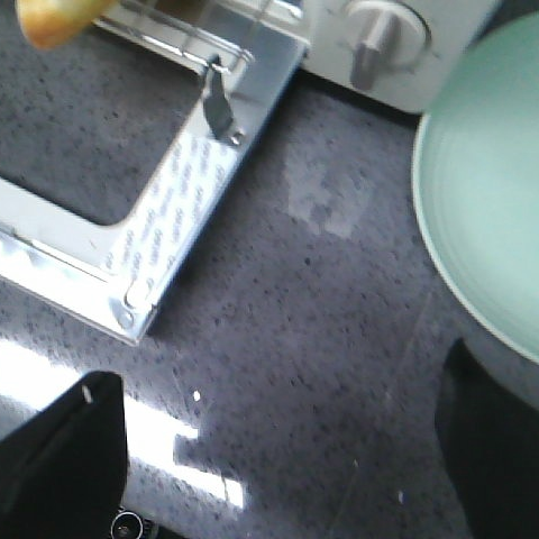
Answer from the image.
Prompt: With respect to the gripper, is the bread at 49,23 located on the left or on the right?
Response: Should be left.

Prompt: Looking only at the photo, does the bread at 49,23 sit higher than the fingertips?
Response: Yes.

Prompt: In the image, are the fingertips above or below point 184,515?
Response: The fingertips appear above point 184,515 in the image.

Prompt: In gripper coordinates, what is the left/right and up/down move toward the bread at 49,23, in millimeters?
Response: Move the gripper 86 millimeters to the left and 80 millimeters up.

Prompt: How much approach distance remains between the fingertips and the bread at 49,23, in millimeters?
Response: I'd say 130 millimeters.

